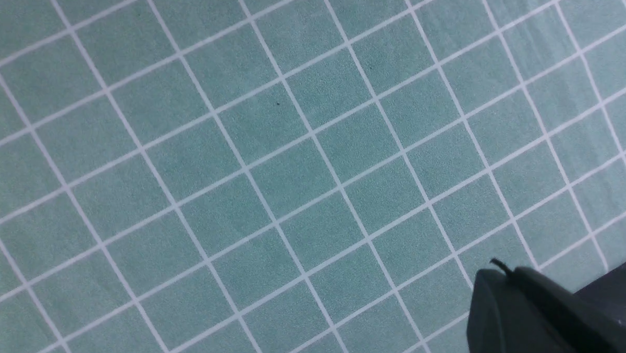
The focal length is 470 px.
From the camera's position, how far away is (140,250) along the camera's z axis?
301 mm

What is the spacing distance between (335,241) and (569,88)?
205 millimetres

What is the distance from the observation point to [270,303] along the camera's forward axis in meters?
0.312

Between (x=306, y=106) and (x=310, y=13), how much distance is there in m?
0.061

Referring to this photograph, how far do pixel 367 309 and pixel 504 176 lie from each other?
0.136m

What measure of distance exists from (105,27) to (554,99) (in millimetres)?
307

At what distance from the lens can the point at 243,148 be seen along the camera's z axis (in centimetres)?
31.1

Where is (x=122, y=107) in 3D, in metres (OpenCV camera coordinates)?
(-0.118, -0.043, 0.297)

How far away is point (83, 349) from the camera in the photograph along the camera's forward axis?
295mm

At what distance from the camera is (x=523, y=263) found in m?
0.339

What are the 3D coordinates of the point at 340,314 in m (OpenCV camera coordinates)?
(0.019, 0.094, 0.320)

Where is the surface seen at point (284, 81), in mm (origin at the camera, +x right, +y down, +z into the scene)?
(-19, -63, 314)

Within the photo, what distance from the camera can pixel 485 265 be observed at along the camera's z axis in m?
0.335

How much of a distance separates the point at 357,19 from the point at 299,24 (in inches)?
1.57

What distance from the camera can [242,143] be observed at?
0.310 metres

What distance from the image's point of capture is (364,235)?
32.2cm

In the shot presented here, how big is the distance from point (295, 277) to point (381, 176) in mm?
90

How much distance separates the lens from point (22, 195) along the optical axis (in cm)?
29.1
